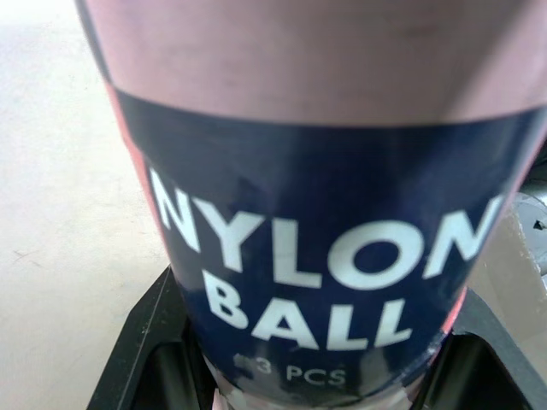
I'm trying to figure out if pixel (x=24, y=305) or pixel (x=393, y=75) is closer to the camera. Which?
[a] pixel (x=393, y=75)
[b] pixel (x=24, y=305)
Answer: [a]
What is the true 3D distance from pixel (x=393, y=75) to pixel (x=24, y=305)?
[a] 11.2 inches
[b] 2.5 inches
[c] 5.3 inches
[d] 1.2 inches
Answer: [c]
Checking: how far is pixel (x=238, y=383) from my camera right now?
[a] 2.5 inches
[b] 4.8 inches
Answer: [a]
